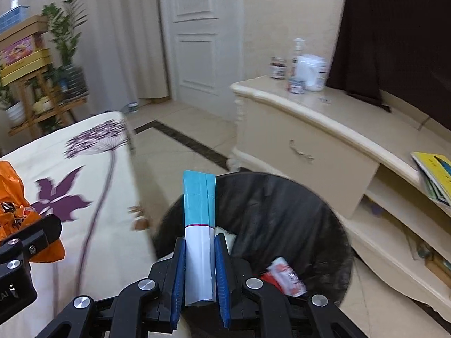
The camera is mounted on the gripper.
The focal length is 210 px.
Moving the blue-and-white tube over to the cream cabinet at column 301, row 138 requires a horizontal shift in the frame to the right.
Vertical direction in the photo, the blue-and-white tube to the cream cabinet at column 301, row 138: up.
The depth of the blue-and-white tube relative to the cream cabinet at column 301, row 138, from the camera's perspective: closer.
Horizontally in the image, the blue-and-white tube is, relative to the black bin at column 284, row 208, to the left.
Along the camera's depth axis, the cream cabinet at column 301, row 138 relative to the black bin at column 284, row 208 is farther.
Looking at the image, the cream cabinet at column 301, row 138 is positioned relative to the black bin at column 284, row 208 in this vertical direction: up.
